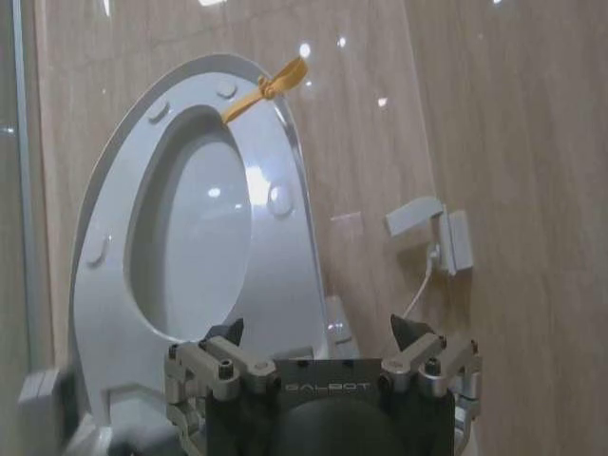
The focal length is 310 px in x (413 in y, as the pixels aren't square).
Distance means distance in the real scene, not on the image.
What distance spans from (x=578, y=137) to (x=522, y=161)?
91mm

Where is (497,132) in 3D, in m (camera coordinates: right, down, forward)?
(0.266, -0.106, 0.425)

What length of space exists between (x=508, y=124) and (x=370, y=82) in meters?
0.43

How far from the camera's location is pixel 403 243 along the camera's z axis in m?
0.73

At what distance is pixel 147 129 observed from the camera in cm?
53.9

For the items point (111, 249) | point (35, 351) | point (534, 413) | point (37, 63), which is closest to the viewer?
point (534, 413)

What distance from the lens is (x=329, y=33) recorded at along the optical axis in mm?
798

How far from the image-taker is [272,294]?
1.284ft

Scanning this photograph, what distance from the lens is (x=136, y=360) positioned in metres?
0.40

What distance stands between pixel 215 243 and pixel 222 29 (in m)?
0.55

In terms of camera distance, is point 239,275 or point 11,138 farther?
point 11,138

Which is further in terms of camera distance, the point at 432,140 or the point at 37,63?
the point at 37,63

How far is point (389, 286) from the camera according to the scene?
0.73 m

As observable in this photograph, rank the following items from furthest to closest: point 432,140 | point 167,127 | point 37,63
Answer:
point 37,63 > point 432,140 > point 167,127

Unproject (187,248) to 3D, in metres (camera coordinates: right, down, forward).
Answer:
(-0.198, 0.019, 0.509)

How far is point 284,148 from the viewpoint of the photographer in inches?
17.92

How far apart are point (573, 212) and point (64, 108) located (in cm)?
114.2

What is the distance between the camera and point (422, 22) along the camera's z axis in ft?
2.21

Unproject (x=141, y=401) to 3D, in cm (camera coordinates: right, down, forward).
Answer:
(-22.2, 16.9, 40.8)

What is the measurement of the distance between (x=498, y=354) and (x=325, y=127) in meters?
0.52

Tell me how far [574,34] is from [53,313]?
42.79 inches

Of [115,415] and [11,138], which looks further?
[11,138]

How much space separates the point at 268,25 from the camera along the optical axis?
2.695ft
